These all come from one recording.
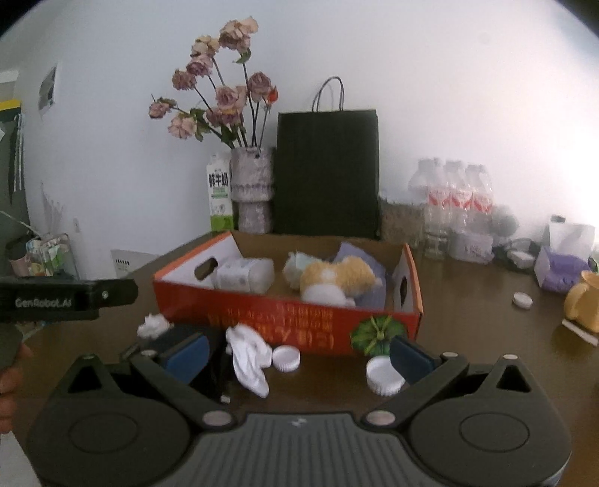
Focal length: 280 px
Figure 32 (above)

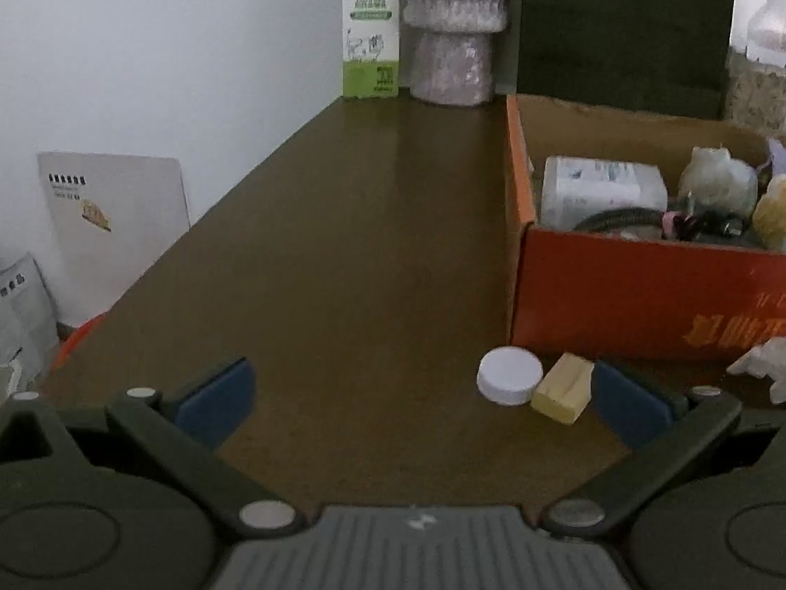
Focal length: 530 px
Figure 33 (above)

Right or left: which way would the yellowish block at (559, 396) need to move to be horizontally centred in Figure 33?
left

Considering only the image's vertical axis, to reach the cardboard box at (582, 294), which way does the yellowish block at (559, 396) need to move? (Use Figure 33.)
up

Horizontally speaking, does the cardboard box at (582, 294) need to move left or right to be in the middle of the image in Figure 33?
left

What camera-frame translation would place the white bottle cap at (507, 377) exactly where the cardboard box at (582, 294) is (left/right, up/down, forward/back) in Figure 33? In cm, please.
3.3 cm right, 3.7 cm up and 0.1 cm back

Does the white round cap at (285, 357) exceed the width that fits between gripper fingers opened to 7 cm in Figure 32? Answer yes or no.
no

